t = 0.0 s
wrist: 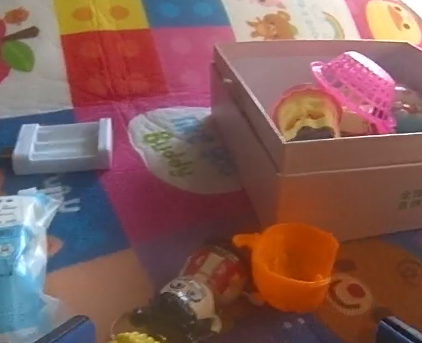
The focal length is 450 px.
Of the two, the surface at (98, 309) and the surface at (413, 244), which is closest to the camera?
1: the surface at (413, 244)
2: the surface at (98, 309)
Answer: 2
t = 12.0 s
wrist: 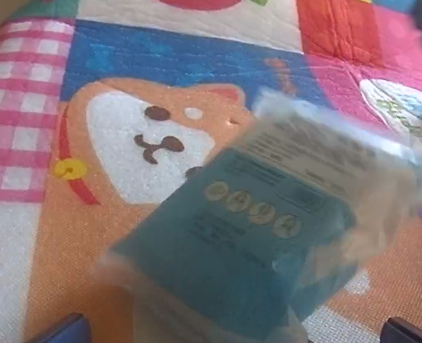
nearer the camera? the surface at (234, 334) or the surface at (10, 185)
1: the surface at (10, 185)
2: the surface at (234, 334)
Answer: 2
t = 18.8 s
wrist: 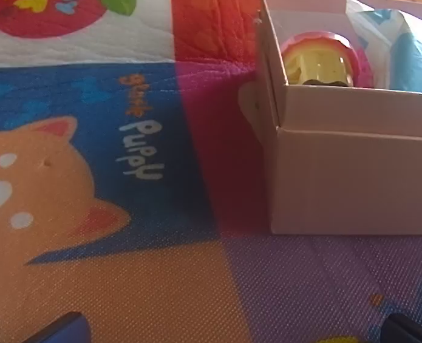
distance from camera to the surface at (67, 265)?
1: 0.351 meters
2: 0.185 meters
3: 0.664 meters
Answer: 2
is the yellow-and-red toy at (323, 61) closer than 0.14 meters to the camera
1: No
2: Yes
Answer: 1
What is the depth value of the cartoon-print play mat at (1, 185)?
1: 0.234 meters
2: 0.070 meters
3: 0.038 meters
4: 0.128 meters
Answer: 1
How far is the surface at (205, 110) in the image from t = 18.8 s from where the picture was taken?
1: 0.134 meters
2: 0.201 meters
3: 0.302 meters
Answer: 3
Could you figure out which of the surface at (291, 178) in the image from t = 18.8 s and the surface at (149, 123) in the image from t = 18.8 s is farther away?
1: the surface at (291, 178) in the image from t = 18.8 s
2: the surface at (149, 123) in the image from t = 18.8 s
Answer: 2
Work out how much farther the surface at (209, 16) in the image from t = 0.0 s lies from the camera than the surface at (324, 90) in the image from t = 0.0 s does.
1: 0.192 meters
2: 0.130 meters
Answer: 1
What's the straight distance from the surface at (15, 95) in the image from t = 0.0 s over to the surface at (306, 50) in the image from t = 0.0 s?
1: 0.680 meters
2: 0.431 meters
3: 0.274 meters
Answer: 3
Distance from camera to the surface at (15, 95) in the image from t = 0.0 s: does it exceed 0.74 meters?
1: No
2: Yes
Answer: 1
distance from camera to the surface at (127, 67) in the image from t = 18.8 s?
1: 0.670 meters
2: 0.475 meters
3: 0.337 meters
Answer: 3
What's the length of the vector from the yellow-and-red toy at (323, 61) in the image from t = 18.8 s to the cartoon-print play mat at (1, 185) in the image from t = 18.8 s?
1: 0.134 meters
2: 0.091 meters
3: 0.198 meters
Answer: 3
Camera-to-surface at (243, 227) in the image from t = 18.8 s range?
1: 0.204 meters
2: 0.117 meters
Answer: 1
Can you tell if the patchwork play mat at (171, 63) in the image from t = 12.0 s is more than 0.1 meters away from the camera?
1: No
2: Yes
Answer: 2
